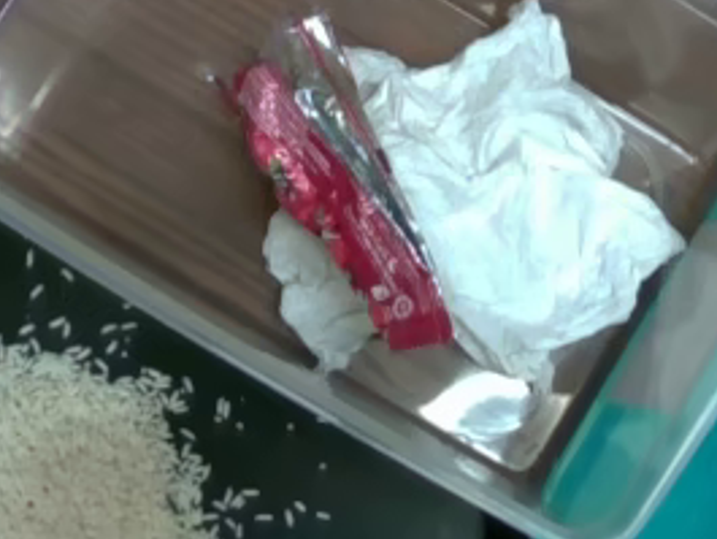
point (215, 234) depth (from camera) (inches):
14.6
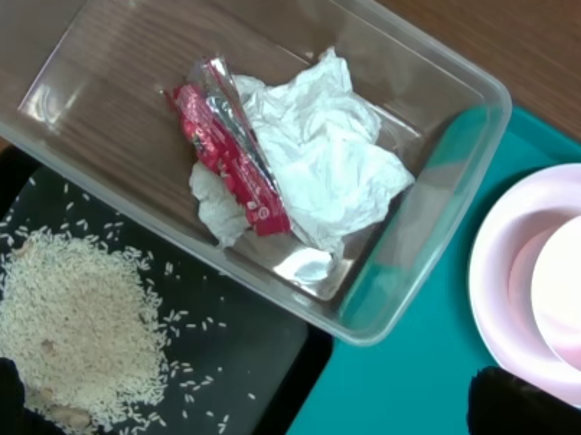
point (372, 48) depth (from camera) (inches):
13.0
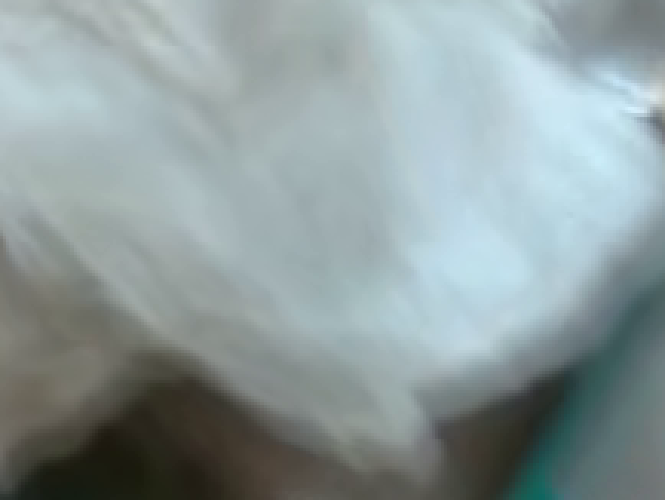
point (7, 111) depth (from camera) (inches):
6.8
